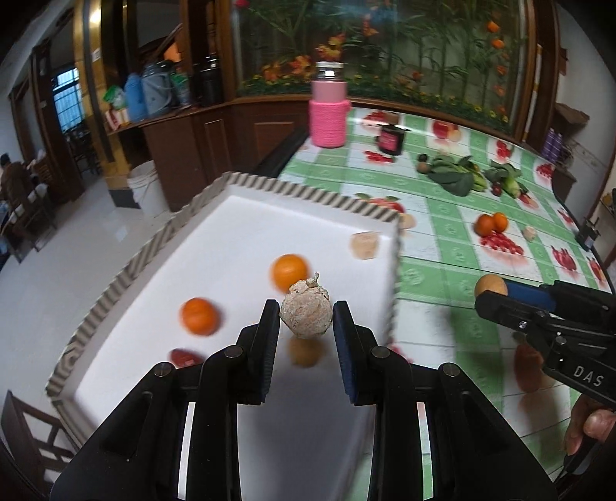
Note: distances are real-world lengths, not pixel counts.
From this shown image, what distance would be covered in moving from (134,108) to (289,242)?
5.301 feet

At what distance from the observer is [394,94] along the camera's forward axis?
1032 millimetres

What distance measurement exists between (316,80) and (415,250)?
0.368 m

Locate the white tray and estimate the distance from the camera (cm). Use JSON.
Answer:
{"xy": [231, 216], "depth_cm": 27.8}

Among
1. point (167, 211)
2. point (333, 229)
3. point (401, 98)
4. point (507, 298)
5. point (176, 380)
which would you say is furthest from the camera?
point (167, 211)

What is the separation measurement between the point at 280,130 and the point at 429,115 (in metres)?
0.842

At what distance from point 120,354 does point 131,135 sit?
6.366 feet

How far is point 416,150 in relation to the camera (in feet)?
1.598

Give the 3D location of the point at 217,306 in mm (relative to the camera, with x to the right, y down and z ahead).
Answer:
(-76, 47, 193)

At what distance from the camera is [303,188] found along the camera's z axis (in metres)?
0.272

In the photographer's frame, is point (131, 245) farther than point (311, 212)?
Yes

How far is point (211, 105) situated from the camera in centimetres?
109.8

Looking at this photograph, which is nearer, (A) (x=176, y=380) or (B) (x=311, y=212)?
(A) (x=176, y=380)

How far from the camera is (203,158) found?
1275 millimetres

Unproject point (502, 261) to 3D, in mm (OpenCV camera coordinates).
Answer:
(267, 14, 240)

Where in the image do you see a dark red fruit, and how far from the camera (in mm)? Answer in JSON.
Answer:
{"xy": [185, 357], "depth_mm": 144}

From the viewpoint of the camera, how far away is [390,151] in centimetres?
45.0

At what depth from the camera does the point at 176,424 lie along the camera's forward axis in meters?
0.051

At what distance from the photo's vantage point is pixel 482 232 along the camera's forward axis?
0.265 m
